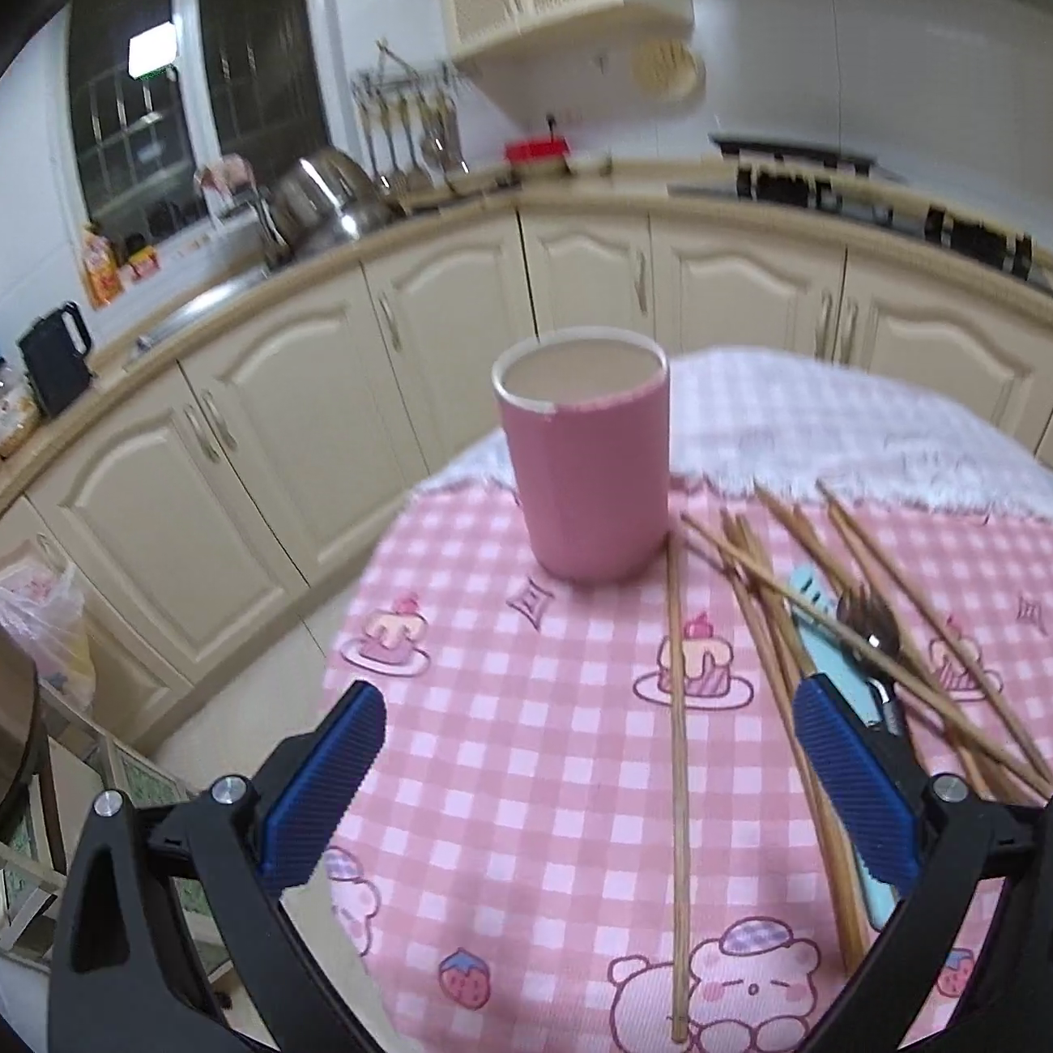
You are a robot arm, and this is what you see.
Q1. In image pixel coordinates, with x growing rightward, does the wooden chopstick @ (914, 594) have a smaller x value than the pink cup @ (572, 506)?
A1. No.

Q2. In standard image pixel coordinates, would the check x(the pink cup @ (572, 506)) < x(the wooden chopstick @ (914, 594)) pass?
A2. Yes.

